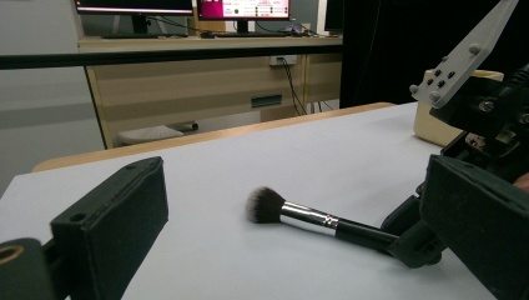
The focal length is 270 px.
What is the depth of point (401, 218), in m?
0.223
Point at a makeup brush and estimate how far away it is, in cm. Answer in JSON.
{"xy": [268, 209], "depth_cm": 25.1}
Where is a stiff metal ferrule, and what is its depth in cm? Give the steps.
Pixel: (302, 216)
Opposite edges: (281, 211), (336, 226)
Apparent size = √((336 − 281)² + (226 − 211)²) = 57 px
Real size ≈ 5.0 cm
Distance = focal length × real size / apparent size = 270 × 5.0 / 57 = 23.7 cm
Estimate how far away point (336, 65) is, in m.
1.741
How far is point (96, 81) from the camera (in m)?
1.196
